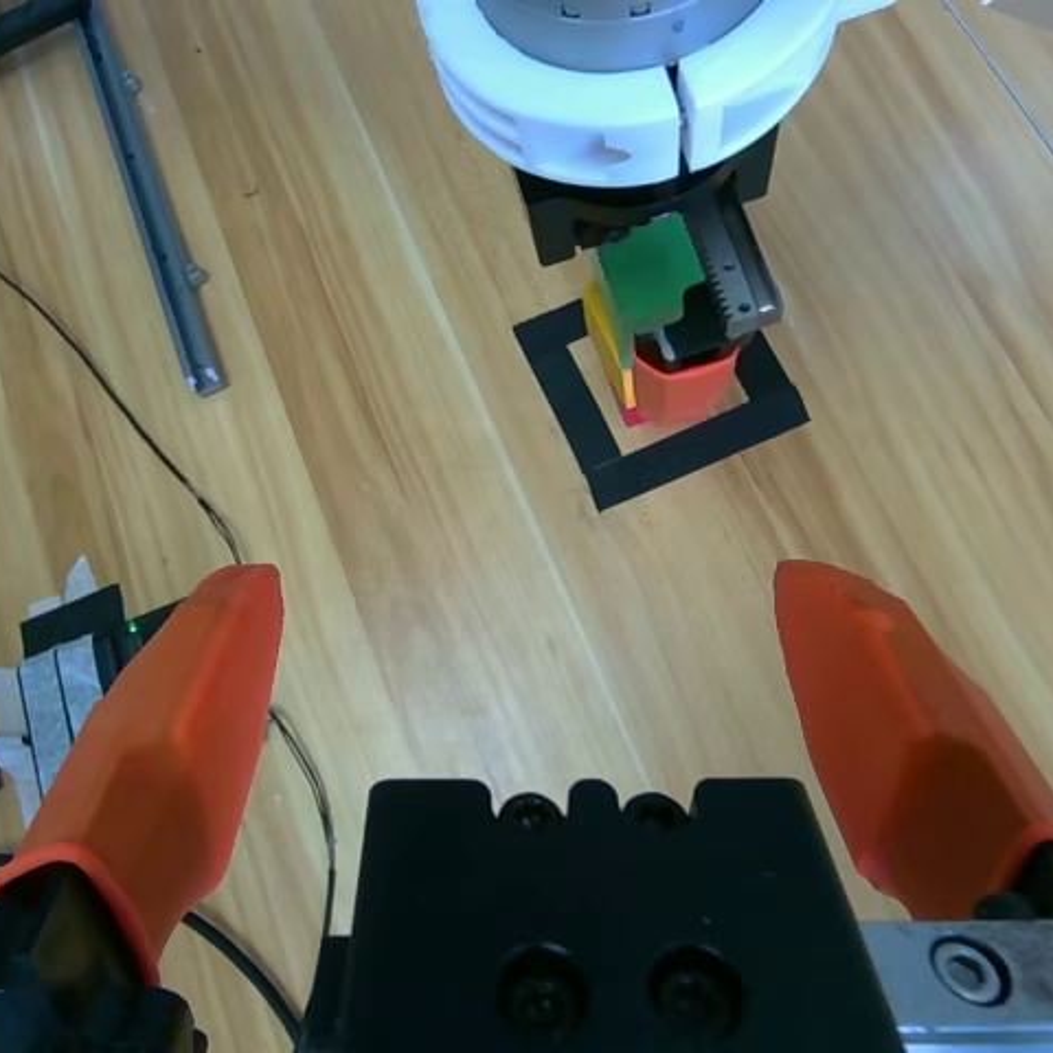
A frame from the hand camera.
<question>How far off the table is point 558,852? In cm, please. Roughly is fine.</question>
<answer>around 30 cm</answer>
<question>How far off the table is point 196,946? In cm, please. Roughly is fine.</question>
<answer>around 0 cm</answer>
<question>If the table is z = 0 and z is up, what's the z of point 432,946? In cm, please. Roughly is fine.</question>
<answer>around 31 cm</answer>
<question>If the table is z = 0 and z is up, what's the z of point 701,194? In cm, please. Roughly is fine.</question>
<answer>around 18 cm</answer>
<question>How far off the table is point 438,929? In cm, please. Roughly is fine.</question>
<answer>around 31 cm</answer>
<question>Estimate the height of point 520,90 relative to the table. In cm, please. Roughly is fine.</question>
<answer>around 23 cm</answer>
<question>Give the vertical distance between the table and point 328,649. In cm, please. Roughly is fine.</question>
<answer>around 0 cm</answer>
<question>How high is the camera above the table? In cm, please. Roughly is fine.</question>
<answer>around 38 cm</answer>
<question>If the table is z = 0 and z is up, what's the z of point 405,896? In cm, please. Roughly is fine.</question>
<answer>around 30 cm</answer>
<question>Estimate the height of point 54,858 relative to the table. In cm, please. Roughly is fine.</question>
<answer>around 30 cm</answer>
